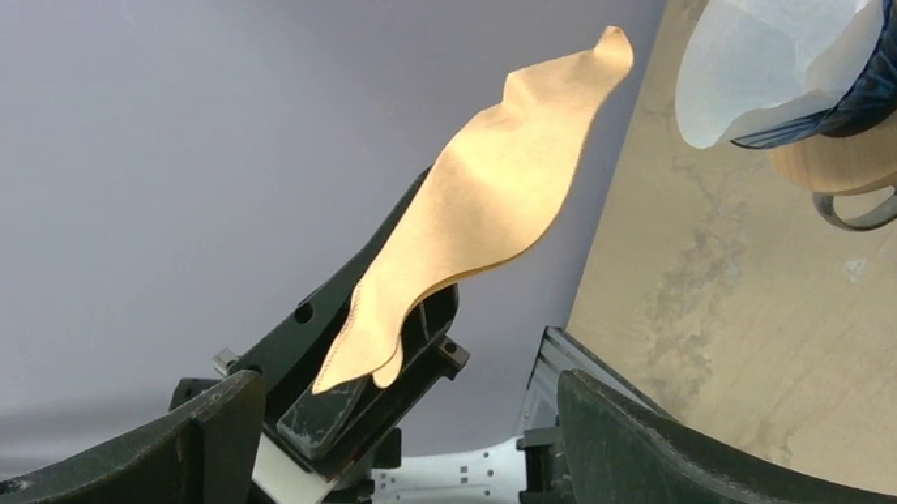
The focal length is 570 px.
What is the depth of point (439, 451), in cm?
84.6
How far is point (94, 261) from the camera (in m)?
0.632
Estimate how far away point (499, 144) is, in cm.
15.9
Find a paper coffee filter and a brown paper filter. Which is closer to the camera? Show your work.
Paper coffee filter: pixel (776, 55), depth: about 27.6 cm
Brown paper filter: pixel (491, 196), depth: about 15.7 cm
Compare the depths: 15.7 < 27.6
Closer to the camera: brown paper filter
